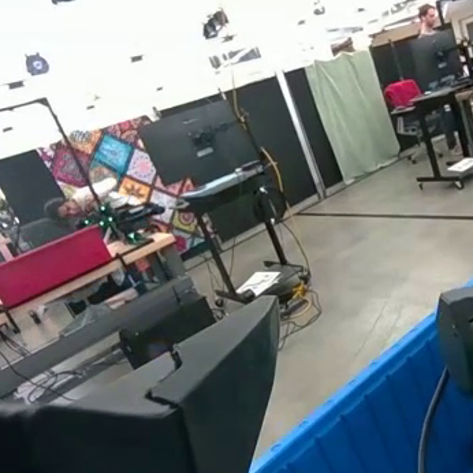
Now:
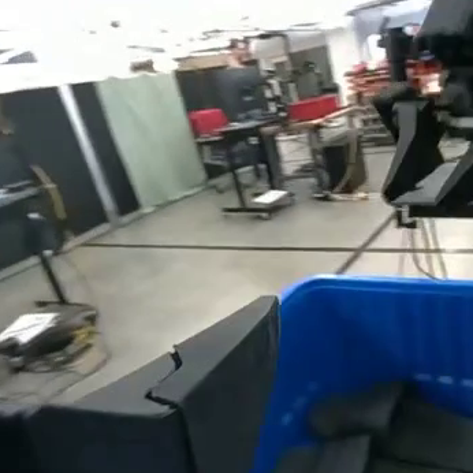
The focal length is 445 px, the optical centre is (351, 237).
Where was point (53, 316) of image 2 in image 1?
[277, 274]
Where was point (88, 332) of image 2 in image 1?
[302, 290]
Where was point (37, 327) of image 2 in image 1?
[265, 283]
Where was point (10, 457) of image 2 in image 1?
on the gripper
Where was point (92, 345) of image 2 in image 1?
[307, 301]
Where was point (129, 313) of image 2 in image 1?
[335, 275]
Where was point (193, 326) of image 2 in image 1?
[390, 290]
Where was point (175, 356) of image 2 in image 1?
on the gripper
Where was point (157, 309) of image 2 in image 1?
[358, 273]
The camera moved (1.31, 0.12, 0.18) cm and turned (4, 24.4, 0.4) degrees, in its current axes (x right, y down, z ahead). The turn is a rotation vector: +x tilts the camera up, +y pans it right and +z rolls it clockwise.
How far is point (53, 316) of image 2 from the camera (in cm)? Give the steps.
Match in image 1: (277, 274)
Lens distortion: small
With the camera's turn undone = (277, 274) rotated by (-4, -24.4, -0.4) degrees = (51, 317)
Shift in x = 51 - 53 = -2 px, too small to triangulate
Estimated depth ≈ 293.5 cm
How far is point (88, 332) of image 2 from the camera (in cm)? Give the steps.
Match in image 1: (302, 290)
Lens distortion: small
With the camera's turn undone = (302, 290) rotated by (-4, -24.4, -0.4) degrees = (85, 334)
Shift in x = 85 - 88 = -3 px, too small to triangulate
Estimated depth ≈ 290.1 cm
